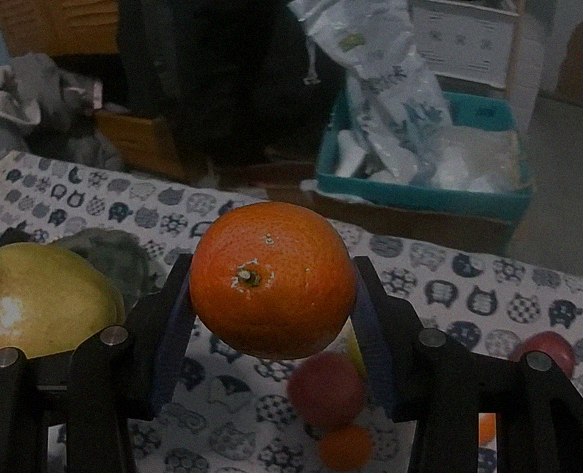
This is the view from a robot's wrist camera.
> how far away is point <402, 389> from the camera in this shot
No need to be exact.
It's about 70 mm away.
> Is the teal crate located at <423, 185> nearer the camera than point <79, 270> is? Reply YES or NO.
NO.
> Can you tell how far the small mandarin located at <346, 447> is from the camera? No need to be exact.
It's about 285 mm away.
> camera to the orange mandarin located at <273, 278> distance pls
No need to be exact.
87 mm from the camera.
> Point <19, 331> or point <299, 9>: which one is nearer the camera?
Point <19, 331> is the nearer one.
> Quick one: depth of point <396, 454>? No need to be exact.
I'd say 308 mm.
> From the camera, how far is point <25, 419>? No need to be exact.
Its depth is about 56 mm.
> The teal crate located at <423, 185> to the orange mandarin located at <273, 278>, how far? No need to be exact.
I get 532 mm.
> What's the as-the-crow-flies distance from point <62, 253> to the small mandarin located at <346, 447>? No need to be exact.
269 mm
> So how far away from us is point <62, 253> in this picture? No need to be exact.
Somewhere near 132 mm.
